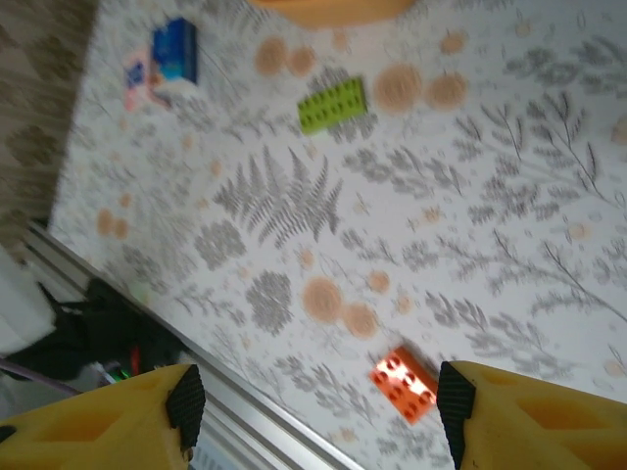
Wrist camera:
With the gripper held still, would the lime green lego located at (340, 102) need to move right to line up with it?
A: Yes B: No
B
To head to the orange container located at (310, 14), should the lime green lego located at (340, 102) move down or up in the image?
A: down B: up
B
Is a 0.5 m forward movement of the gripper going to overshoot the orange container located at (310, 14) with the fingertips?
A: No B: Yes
B
